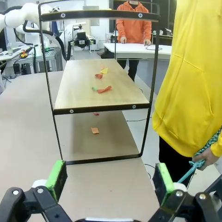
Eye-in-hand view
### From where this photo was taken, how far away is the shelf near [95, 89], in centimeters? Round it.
about 40 centimeters

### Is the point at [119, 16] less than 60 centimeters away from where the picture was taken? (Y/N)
Y

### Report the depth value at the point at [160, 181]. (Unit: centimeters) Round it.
about 13 centimeters

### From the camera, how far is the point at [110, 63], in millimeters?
about 610 millimeters

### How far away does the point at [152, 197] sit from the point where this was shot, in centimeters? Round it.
about 32 centimeters

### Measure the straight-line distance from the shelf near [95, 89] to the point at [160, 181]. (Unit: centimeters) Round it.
about 30 centimeters

